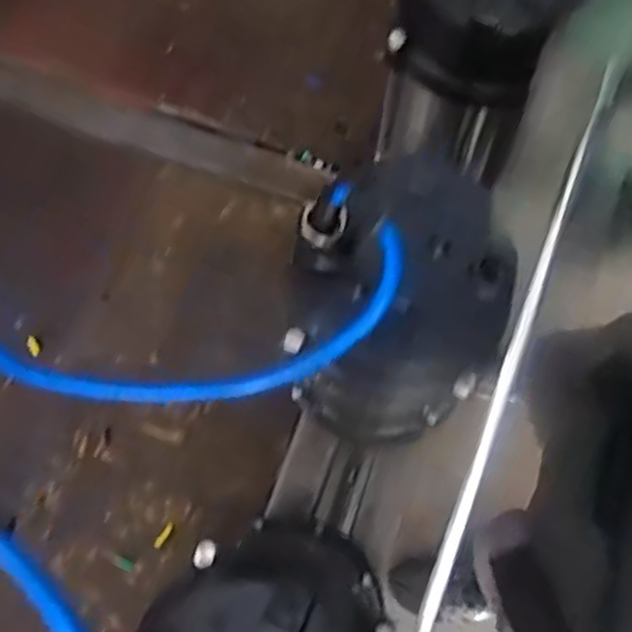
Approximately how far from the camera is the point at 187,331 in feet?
2.018

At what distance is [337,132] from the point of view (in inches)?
25.49

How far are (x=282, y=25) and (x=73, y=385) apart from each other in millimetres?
461

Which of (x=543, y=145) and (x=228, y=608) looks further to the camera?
(x=228, y=608)

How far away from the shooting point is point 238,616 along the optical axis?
1.054ft

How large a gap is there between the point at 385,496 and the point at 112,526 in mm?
207

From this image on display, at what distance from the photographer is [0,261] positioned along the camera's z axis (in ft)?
1.974

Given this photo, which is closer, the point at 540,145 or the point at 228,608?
the point at 540,145

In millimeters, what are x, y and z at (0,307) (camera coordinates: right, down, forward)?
(-251, -8, 603)

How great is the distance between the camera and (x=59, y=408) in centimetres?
59.6

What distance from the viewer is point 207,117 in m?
0.654

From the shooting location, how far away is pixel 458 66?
0.426 m

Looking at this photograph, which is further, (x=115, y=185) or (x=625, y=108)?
(x=115, y=185)

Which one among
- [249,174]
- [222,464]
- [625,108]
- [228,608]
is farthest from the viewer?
[249,174]

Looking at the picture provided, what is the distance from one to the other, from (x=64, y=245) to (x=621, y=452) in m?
0.448

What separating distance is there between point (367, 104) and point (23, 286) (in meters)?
0.338

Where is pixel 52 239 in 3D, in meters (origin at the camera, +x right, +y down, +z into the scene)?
(-0.213, -0.063, 0.608)

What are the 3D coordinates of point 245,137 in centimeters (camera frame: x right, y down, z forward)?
(-6.2, -15.8, 64.9)

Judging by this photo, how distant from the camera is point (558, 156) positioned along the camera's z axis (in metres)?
0.205

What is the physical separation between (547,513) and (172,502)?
0.923ft

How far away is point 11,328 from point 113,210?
12.4cm

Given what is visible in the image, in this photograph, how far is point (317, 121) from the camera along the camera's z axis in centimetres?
65.3

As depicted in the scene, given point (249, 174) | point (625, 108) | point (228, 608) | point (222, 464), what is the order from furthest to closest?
point (249, 174), point (222, 464), point (228, 608), point (625, 108)
